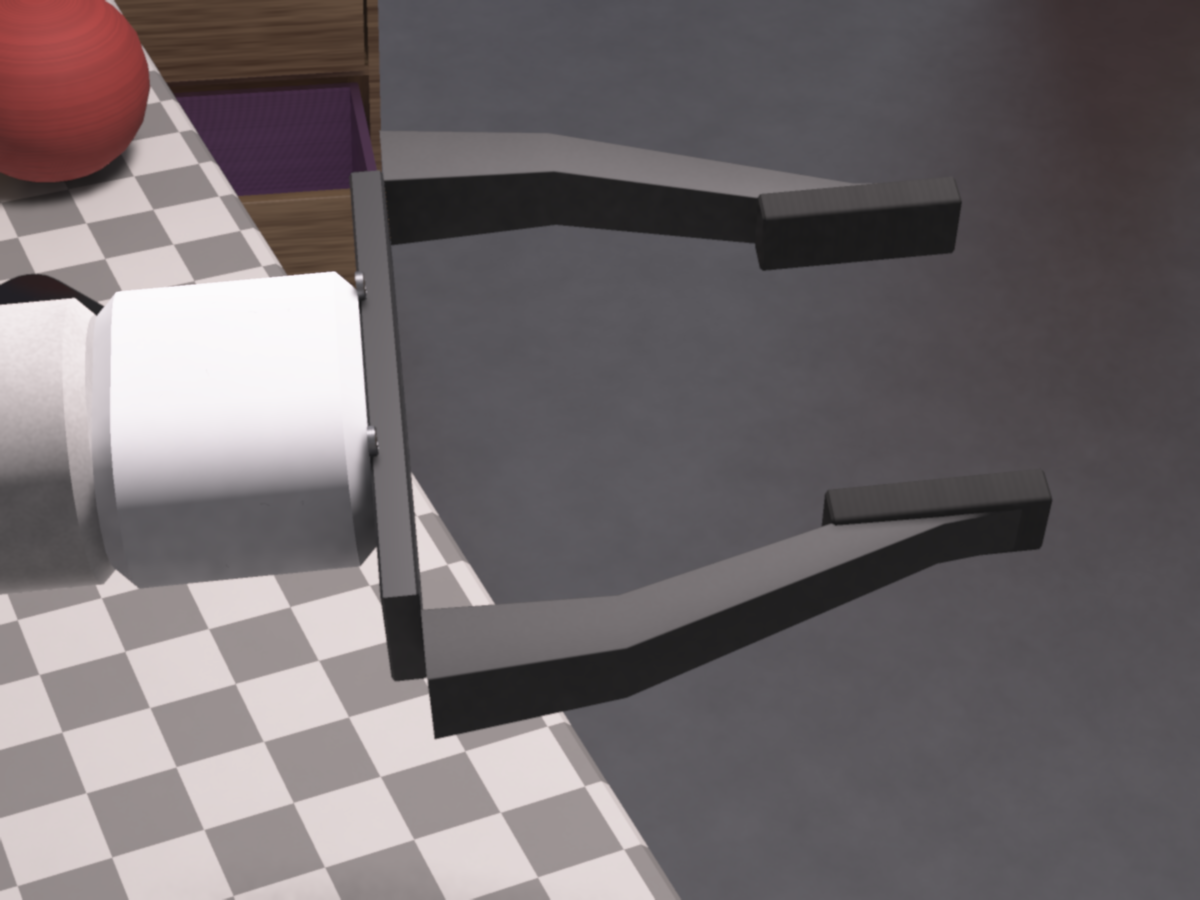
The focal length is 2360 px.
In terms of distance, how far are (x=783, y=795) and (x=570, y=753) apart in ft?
4.08

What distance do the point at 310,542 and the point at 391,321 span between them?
0.136 feet

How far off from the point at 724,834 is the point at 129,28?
1.12 meters

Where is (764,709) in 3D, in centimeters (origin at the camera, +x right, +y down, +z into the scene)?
(12.9, 20.3, 184.9)

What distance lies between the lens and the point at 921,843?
174.4 cm

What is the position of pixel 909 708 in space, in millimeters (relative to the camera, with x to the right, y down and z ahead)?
(243, 203, 1856)

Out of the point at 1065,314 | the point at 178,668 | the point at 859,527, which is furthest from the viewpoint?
the point at 1065,314

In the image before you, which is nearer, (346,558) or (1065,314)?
(346,558)

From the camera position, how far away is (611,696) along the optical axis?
1.204 feet

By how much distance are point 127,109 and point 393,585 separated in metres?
0.40

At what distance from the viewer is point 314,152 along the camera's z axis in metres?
2.12

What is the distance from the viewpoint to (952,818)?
176.5cm

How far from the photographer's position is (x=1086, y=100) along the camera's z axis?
103.56 inches

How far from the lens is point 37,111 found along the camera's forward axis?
710mm

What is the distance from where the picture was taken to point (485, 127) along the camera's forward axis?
2535 millimetres

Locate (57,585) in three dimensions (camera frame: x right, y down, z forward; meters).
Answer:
(-0.089, 0.022, 0.387)

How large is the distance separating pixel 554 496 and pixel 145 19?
1.739 feet

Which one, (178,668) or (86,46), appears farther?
(86,46)

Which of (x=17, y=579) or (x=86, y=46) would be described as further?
(x=86, y=46)

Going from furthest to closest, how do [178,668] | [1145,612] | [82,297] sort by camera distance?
[1145,612]
[82,297]
[178,668]

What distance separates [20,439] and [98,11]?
1.259ft

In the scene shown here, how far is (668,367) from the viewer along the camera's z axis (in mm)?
2203

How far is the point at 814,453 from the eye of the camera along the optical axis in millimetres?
2109
